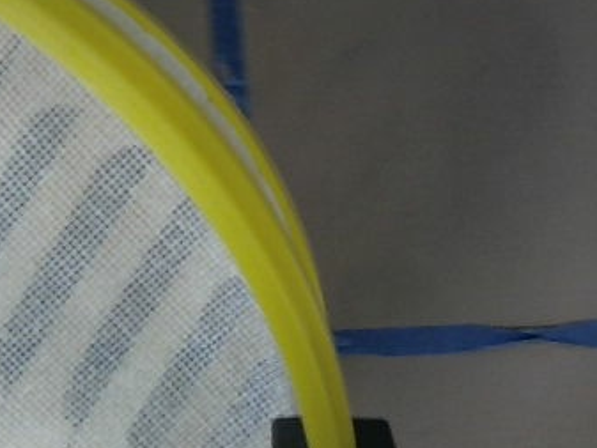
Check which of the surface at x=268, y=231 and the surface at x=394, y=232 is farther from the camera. surface at x=394, y=232
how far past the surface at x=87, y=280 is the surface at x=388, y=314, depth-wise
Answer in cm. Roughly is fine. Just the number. 11
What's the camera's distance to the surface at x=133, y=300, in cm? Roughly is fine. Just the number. 16
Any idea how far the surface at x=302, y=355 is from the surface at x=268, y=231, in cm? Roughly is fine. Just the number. 2
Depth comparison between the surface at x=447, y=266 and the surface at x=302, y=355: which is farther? surface at x=447, y=266
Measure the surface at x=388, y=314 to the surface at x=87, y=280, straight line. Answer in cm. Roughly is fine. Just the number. 13
